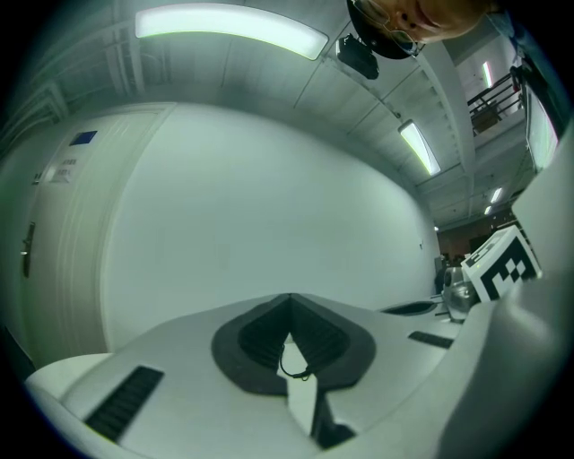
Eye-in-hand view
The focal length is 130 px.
**Question:** Work out whether the spot at pixel (x=394, y=281) or the spot at pixel (x=299, y=211) is the more distant one.
**Answer:** spot at pixel (x=394, y=281)

**Question:** What depth does the camera see the spot at pixel (x=257, y=140) at? (Unit: cm)
**Answer:** 68.7

**Question:** Give the range difference of the spot at pixel (x=234, y=123) relative to the spot at pixel (x=239, y=236). (Unit: cm)
**Answer:** 11.2

**Question:** Range to the spot at pixel (x=359, y=116)? (Unit: cm)
**Answer:** 106.6

**Question:** How far off is the spot at pixel (x=397, y=253) from whoever took this picture? (Unit: cm)
**Answer:** 113.2

**Question:** What's the spatial distance between the spot at pixel (x=239, y=236) and the spot at pixel (x=234, y=123)? (Unit: cm)
**Answer:** 66.7

